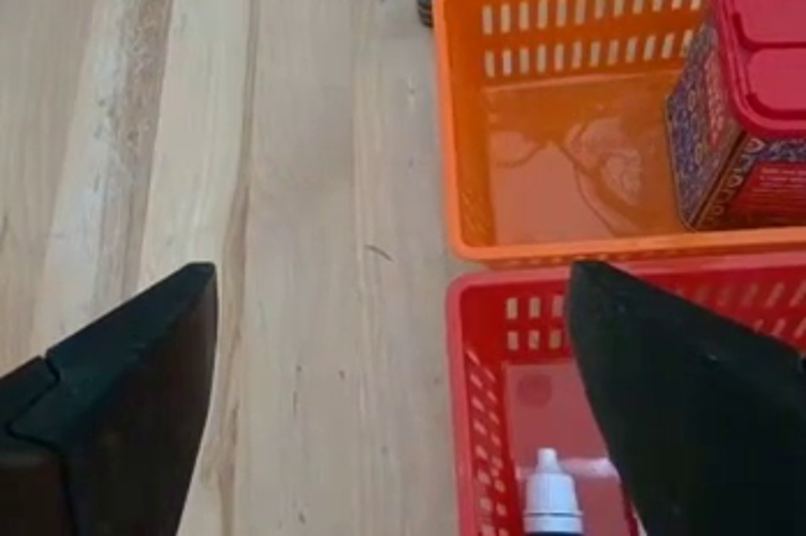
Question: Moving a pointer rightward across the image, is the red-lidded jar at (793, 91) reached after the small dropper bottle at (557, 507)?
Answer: Yes

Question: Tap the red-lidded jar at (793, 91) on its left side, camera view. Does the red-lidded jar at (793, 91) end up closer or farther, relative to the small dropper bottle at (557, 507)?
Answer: Farther

